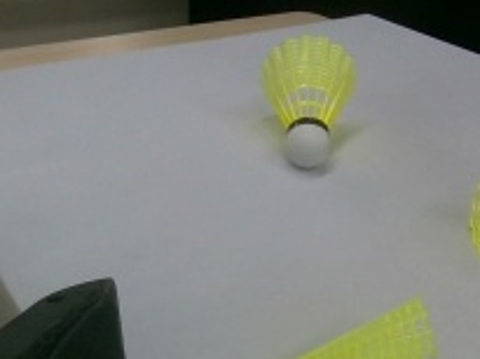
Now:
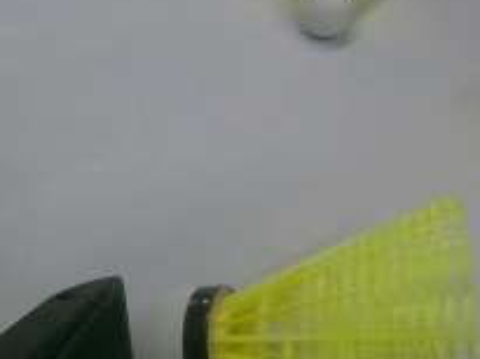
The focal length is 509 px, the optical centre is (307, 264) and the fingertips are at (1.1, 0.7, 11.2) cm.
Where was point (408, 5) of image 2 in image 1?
[374, 140]
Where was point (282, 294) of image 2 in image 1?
out of view
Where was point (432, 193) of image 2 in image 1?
[405, 295]
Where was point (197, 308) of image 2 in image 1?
out of view
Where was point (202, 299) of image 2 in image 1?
out of view
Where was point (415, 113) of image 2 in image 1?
[387, 229]
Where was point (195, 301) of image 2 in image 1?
out of view
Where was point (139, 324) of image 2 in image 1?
out of view
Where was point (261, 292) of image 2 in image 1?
out of view
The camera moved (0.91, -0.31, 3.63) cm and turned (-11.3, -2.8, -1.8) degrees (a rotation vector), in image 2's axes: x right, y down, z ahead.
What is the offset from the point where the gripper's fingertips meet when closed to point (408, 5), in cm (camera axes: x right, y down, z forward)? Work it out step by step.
Same point in image 1: (374, 140)
Lens distortion: small, but the shift is too small to rely on once the turn is undone
Depth by eye ≈ 29.5 cm
Right of the camera = (x - centre x) * depth / focal length = (408 - 307) * 29.5 / 509 = 5.9 cm
Down from the camera = (y - centre y) * depth / focal length = (5 - 264) * 29.5 / 509 = -15.0 cm
Offset = (right, down, depth) - fingertips = (5.9, -15.0, 29.5) - (1.1, 0.7, 11.2) = (4.8, -15.7, 18.3) cm
Between the fingers? no
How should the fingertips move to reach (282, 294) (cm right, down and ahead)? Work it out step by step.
Same point in image 1: out of view, so can't triangulate
Depth by eye ≈ 11.8 cm
Right of the camera = (x - centre x) * depth / focal length = (282 - 307) * 11.8 / 509 = -0.6 cm
Down from the camera = (y - centre y) * depth / focal length = (294 - 264) * 11.8 / 509 = 0.7 cm
Offset = (right, down, depth) - fingertips = (-0.6, 0.7, 11.8) - (1.1, 0.7, 11.2) = (-1.7, 0.0, 0.6) cm
Between the fingers? maybe
